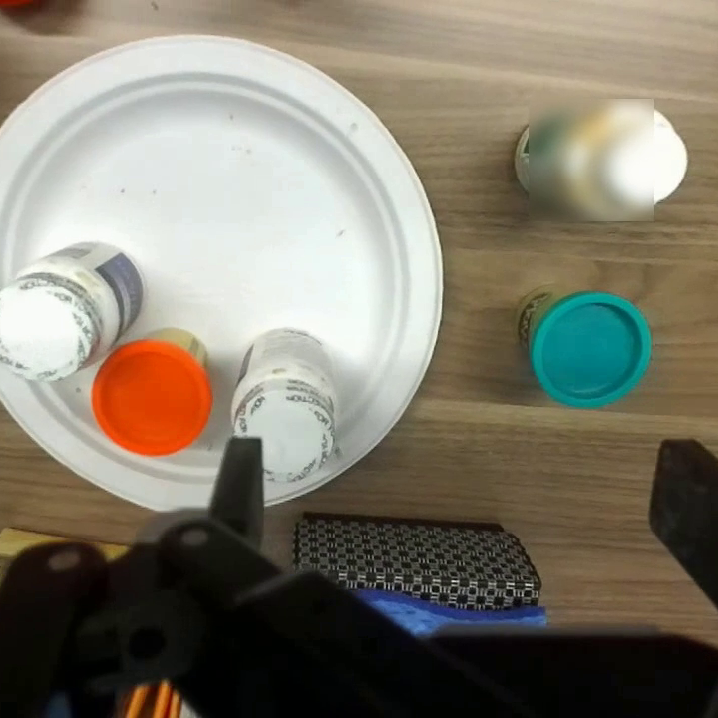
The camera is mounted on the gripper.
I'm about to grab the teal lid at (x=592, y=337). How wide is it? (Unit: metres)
The teal lid at (x=592, y=337): about 0.052 m.
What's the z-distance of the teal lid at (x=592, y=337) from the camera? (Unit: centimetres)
About 31.3 cm from the camera.
